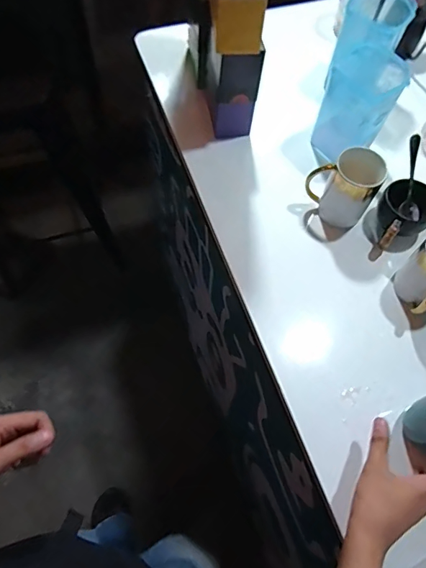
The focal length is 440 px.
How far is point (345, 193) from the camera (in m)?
0.62
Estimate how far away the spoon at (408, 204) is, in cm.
65.0
